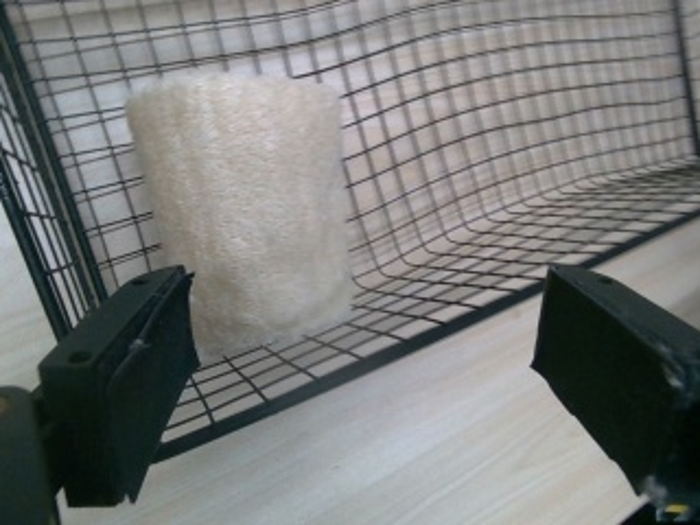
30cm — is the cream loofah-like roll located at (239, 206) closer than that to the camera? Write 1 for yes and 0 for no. 1
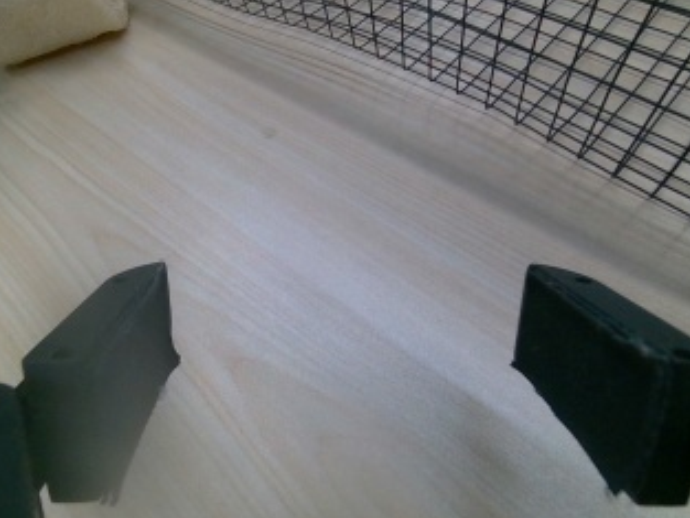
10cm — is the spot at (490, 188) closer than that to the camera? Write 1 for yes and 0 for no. 0
